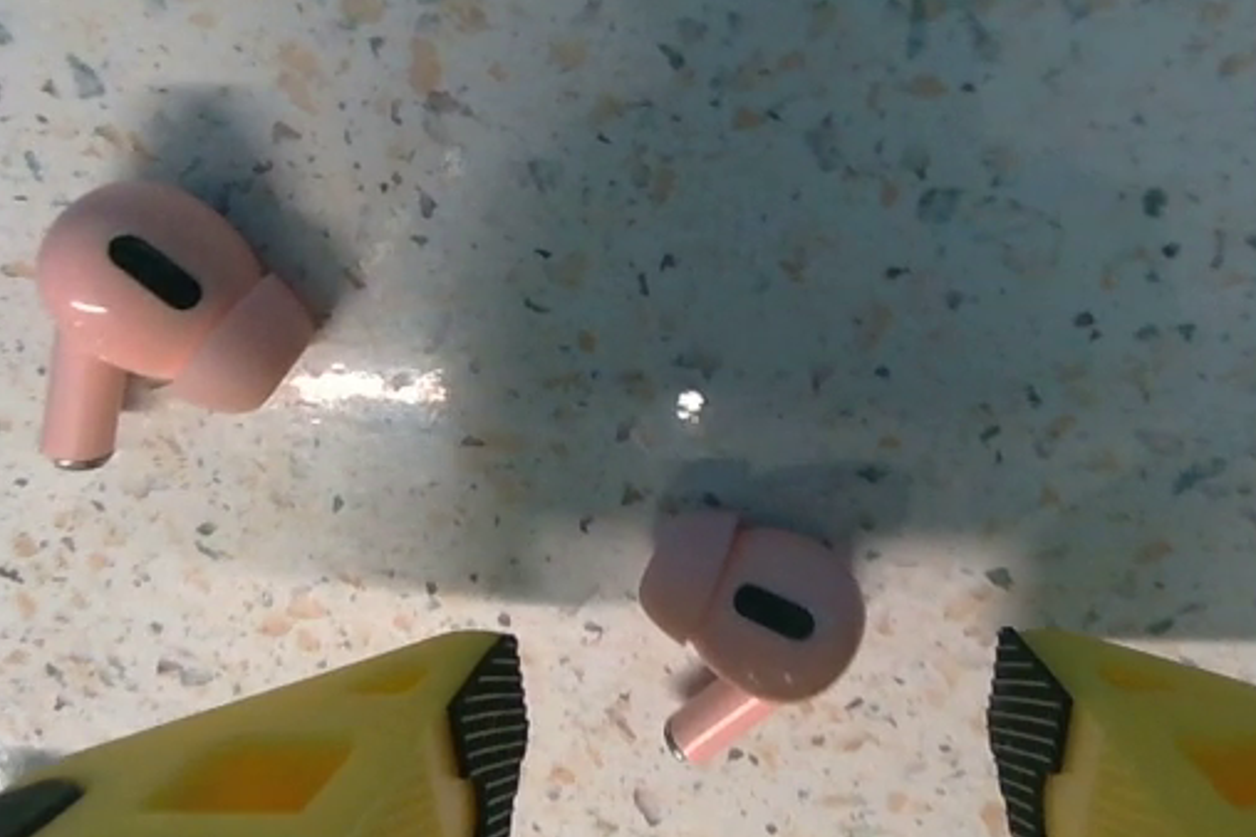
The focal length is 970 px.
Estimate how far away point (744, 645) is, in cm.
8.6
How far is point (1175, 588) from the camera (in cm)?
9.6
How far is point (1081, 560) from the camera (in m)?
0.095
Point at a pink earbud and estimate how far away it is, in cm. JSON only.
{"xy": [157, 290], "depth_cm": 7.7}
